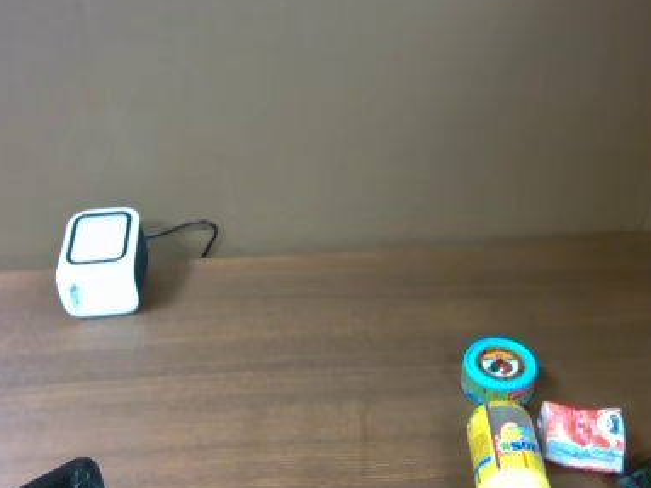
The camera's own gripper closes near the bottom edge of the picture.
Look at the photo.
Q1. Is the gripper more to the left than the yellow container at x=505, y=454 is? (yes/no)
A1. yes

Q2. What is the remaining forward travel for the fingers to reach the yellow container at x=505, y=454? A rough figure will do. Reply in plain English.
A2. Looking down the gripper's axis, the fingertips are behind the yellow container at x=505, y=454 by 0.27 meters.

